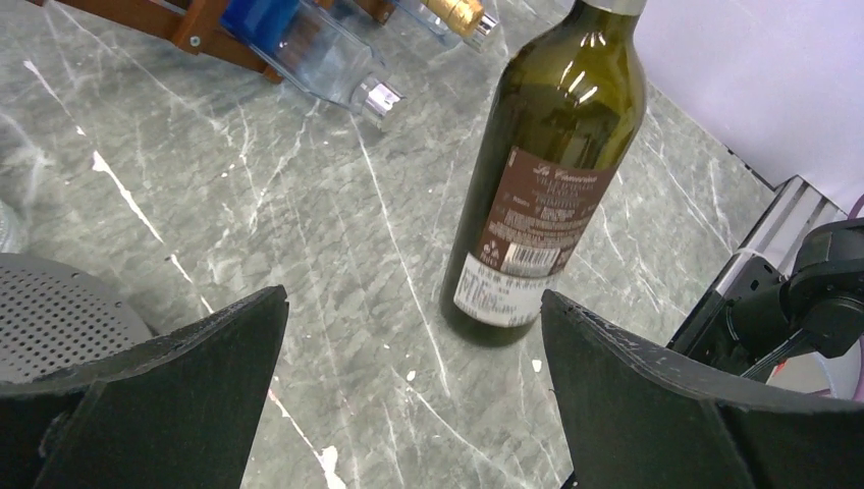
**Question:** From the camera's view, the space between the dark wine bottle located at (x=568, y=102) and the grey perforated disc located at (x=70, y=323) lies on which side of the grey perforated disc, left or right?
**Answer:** right

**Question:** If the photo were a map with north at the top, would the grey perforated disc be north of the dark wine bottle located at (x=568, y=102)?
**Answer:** no

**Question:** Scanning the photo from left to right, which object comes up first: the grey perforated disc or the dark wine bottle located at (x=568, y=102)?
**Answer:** the grey perforated disc

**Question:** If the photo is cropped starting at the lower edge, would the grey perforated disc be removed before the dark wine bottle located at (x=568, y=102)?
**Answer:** yes

